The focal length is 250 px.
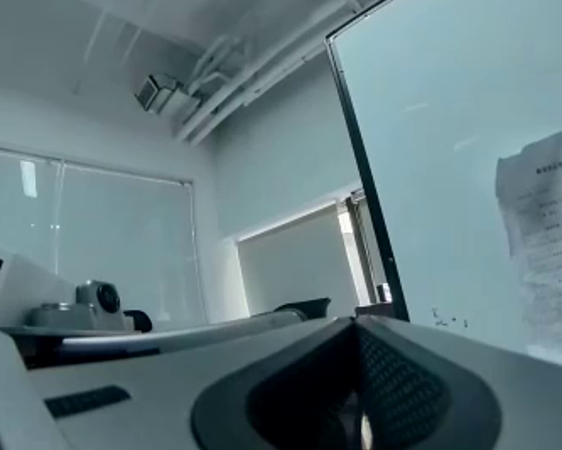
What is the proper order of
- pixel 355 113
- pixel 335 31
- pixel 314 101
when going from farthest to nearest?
pixel 314 101 > pixel 335 31 > pixel 355 113

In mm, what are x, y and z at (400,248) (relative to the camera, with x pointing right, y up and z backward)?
(164, -36, -328)

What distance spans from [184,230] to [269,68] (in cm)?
161.9

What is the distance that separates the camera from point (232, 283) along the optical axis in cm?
261.1

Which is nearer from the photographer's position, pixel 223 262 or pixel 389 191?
pixel 389 191

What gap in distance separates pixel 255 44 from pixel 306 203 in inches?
69.45

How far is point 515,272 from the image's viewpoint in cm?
21.6

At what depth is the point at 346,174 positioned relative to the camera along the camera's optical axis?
67.59 inches

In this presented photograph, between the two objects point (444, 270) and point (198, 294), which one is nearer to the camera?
point (444, 270)

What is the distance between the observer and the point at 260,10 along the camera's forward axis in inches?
78.76

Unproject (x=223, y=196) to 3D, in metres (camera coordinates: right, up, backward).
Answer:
(-0.601, 0.291, -2.708)

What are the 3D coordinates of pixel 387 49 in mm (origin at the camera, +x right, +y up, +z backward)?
(163, 293, -339)

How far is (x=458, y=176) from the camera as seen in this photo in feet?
0.877

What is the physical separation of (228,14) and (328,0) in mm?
1275

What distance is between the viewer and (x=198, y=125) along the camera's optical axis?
249.6cm

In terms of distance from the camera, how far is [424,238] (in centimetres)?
30.2

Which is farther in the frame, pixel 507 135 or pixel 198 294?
pixel 198 294

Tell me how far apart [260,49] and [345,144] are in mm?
1210

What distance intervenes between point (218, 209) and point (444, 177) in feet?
8.577

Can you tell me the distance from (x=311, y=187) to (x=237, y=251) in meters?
1.195

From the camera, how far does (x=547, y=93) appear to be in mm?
174

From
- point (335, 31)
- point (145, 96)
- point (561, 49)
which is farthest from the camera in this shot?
point (145, 96)

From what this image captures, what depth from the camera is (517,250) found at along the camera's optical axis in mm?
214
